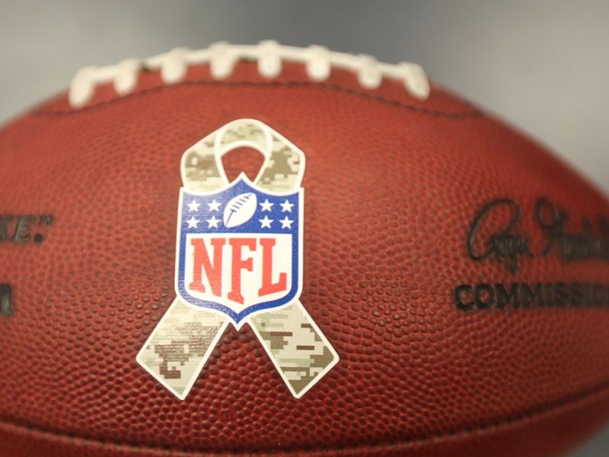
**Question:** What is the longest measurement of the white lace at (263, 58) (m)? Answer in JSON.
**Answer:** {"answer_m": 0.114}

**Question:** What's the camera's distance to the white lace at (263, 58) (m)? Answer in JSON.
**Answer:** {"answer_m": 0.436}

